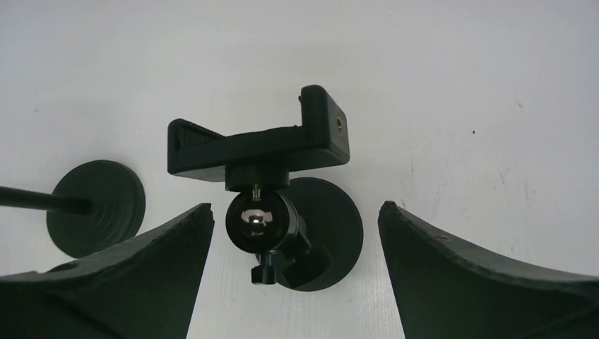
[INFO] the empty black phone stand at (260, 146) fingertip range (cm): 4.7
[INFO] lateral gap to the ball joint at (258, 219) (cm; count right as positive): -1.6
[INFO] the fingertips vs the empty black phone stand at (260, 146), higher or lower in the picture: lower
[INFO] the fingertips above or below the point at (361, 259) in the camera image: above
